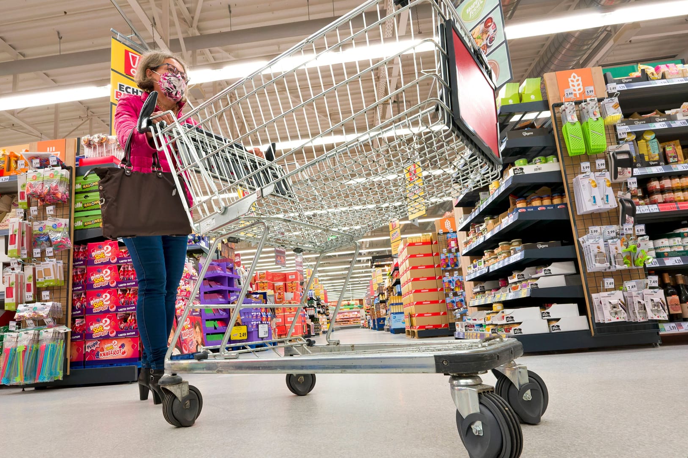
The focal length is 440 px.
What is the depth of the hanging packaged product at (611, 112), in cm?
338.1
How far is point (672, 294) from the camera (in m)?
3.531
